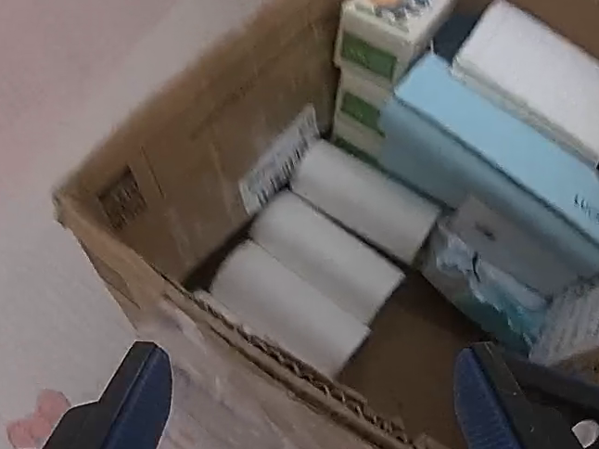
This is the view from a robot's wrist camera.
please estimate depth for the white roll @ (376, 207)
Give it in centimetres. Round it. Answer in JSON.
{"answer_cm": 37}
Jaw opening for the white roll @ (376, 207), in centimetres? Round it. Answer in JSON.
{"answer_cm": 4}
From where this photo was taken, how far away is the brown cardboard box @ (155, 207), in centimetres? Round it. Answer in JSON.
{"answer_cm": 28}
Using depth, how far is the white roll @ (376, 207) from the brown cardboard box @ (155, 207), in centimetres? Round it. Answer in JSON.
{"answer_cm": 15}
